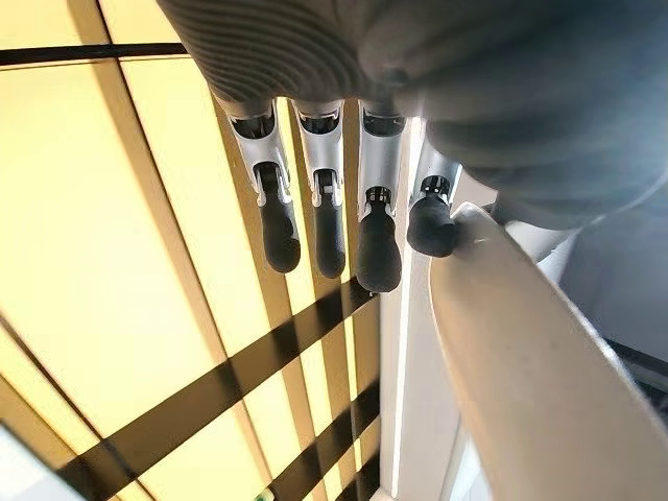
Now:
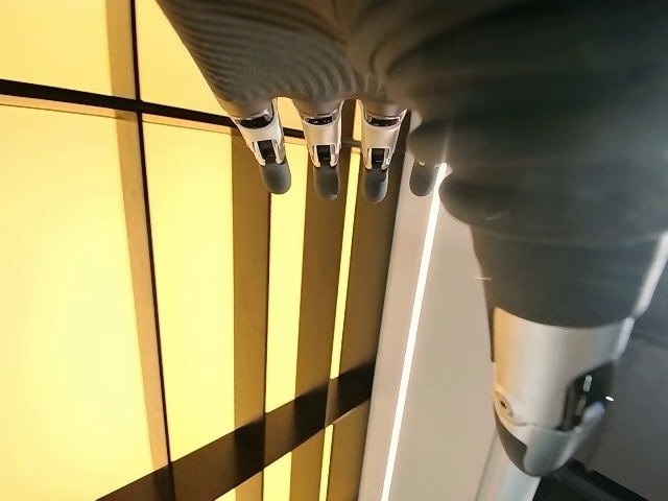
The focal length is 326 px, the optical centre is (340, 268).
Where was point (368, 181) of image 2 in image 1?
moved
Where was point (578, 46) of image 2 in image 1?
on the gripper
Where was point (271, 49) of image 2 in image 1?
on the gripper
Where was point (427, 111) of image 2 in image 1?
on the gripper
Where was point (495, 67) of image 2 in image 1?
on the gripper
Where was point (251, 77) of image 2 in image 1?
on the gripper
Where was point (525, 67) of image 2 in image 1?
on the gripper
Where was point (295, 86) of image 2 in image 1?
on the gripper
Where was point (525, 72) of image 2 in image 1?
on the gripper
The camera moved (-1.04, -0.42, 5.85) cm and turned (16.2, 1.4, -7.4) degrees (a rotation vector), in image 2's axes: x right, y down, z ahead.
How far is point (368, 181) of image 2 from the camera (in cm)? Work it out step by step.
Same point in image 1: it moved, so can't triangulate
Depth by eye: about 19.5 cm
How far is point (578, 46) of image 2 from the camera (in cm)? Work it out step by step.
Same point in image 1: it moves with the camera, so can't triangulate
Depth by eye: about 4.0 cm
